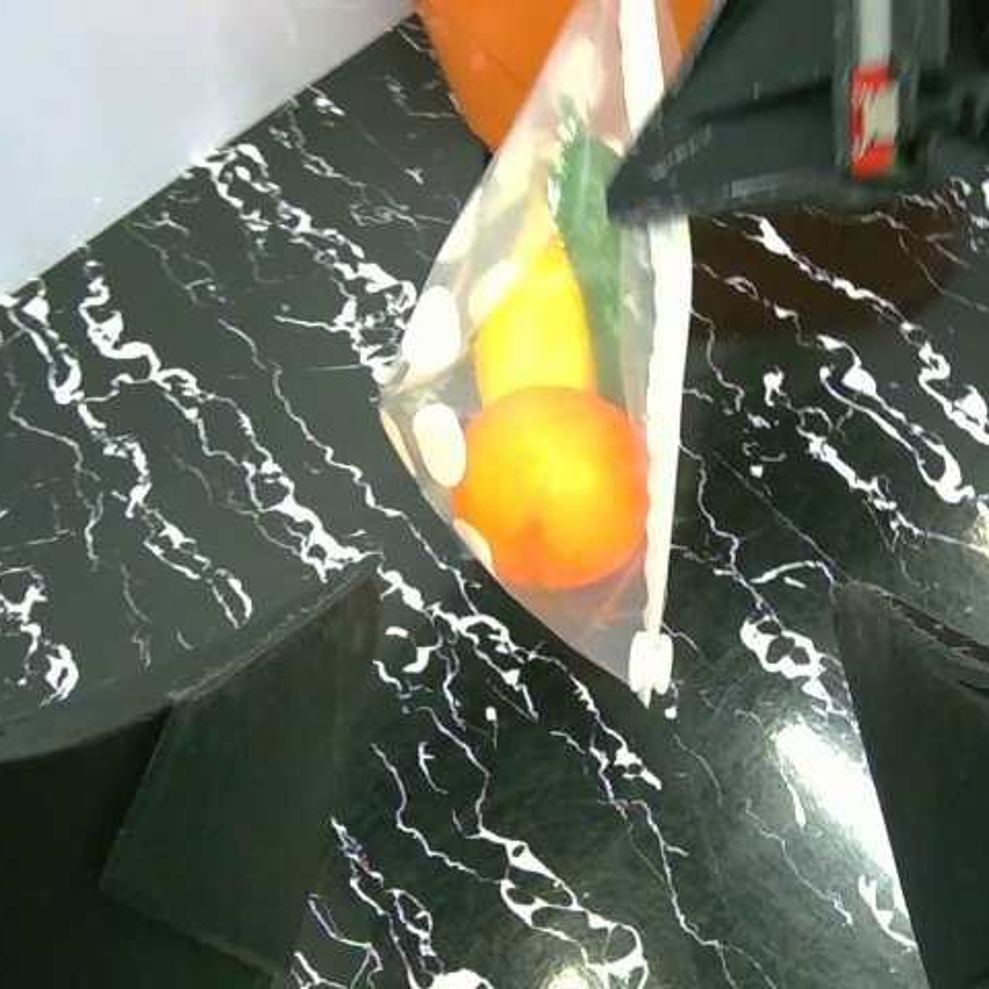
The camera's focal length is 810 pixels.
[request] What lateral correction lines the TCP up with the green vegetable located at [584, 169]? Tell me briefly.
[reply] Roughly 0.9 cm to the left for the green vegetable located at [584, 169].
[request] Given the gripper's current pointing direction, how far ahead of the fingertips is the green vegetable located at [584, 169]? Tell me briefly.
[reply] Around 15.6 cm forward.
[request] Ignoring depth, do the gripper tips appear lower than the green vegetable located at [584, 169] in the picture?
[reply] Yes.
